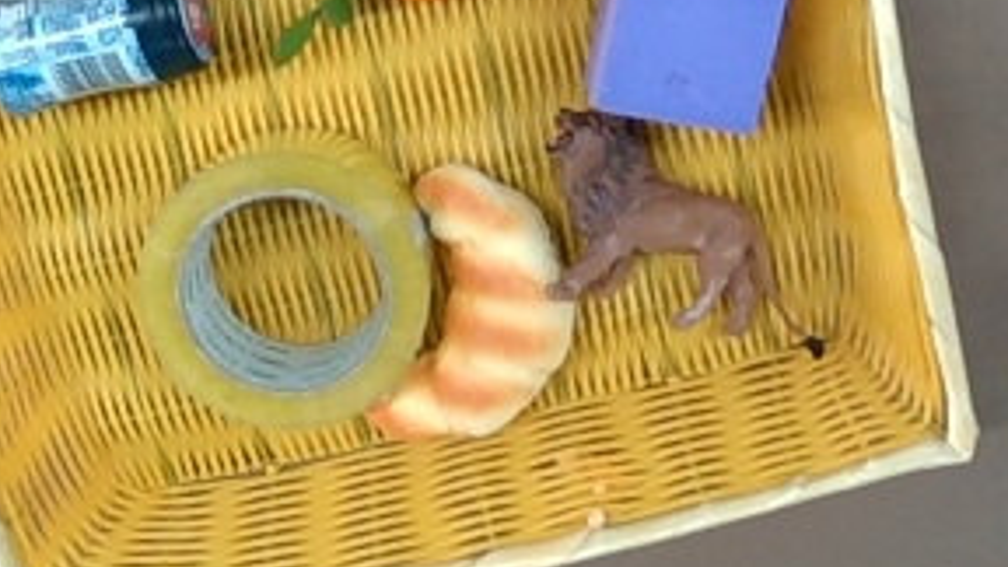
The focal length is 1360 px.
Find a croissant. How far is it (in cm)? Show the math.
Pixel: (509, 334)
Edges: (458, 433), (508, 186)
Span in pixels = sqrt((508 - 458)^2 + (433 - 186)^2) = 252 px
Actual span: about 10.3 cm
Distance from the camera = focal length * actual span / span in pixels = 1360 * 10.3 / 252 = 55.6 cm
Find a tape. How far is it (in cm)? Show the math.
Pixel: (288, 386)
Edges: (151, 339), (423, 238)
Span in pixels = sqrt((423 - 151)^2 + (339 - 238)^2) = 290 px
Actual span: about 11.2 cm
Distance from the camera = focal length * actual span / span in pixels = 1360 * 11.2 / 290 = 52.5 cm
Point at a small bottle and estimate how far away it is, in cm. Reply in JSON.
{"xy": [127, 26], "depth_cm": 49.6}
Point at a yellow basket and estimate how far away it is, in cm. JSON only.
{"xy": [141, 516], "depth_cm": 58.4}
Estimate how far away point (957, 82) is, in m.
0.54
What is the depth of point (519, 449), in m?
0.57
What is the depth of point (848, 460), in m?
0.52
